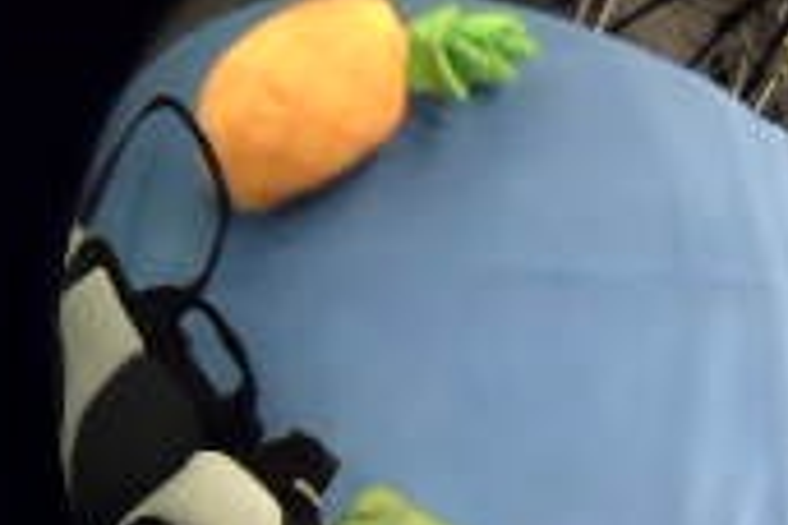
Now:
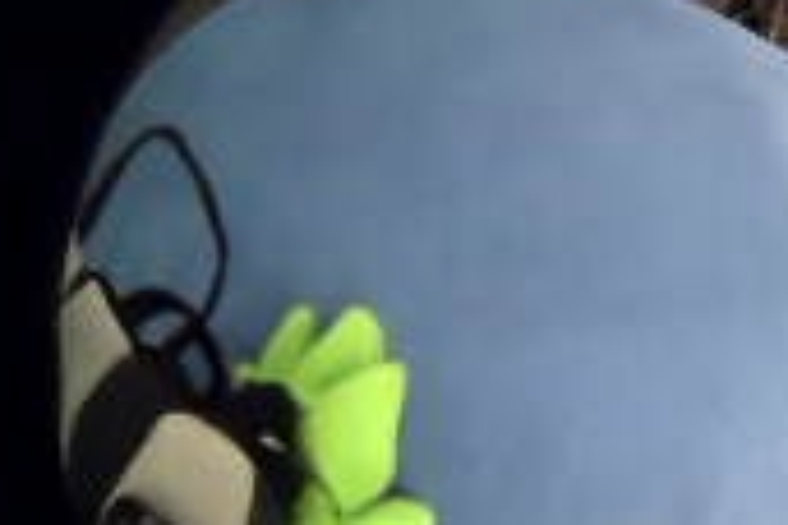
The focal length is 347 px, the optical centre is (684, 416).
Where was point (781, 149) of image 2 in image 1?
[647, 126]
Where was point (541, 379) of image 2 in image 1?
[487, 194]
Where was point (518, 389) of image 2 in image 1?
[475, 195]
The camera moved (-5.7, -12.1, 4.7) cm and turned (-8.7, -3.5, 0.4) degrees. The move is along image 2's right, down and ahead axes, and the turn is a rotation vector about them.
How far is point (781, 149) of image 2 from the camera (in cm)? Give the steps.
Same point in image 1: (647, 126)
Lens distortion: too large to triangulate
Estimated depth ≈ 11.8 cm
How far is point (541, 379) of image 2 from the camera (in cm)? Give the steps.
Same point in image 1: (487, 194)
Lens distortion: too large to triangulate
Estimated depth ≈ 7.8 cm
